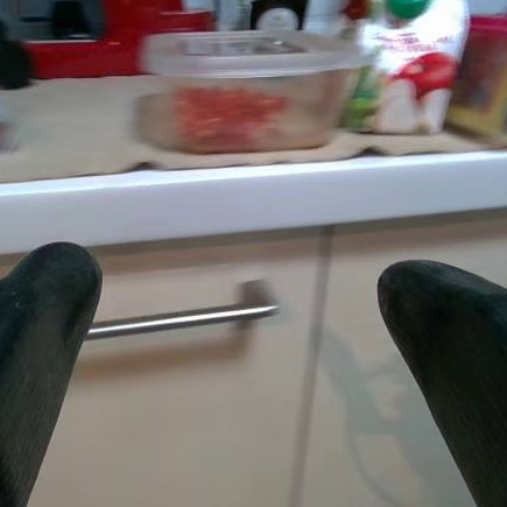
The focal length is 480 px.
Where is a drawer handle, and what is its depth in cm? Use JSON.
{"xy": [259, 303], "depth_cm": 32.2}
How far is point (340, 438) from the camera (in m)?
0.425
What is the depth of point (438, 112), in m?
0.315
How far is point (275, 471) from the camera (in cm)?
43.2
